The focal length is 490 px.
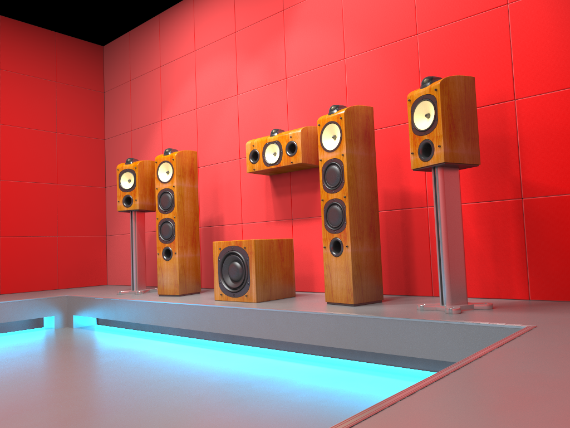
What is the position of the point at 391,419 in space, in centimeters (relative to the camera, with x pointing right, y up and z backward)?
(18, -36, -86)

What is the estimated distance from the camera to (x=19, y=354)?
2.88 meters

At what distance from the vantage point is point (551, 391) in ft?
3.20

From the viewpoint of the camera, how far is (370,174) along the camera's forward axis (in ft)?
8.53

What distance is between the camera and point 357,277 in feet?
8.14

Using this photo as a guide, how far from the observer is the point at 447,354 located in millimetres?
1877

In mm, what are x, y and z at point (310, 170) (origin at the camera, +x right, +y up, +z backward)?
(175, 295, -3337)

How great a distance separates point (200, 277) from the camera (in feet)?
11.8

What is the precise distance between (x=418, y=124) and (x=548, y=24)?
0.85m

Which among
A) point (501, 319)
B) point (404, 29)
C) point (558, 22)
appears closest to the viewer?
point (501, 319)

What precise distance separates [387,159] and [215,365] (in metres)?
1.53

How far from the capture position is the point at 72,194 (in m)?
4.83

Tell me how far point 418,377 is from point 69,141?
411 cm

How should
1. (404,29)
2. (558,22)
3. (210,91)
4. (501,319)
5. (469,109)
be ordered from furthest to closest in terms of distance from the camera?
(210,91), (404,29), (558,22), (469,109), (501,319)

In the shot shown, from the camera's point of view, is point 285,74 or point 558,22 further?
point 285,74

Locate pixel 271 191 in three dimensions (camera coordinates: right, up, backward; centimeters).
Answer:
(-10, 16, -357)

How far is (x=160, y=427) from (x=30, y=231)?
355cm

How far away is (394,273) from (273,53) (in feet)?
5.97

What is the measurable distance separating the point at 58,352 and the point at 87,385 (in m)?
0.90

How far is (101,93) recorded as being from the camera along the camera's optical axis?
5142 millimetres

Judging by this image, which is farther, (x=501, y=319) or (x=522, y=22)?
(x=522, y=22)

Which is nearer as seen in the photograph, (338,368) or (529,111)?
(338,368)

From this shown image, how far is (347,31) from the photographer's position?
3.17 m
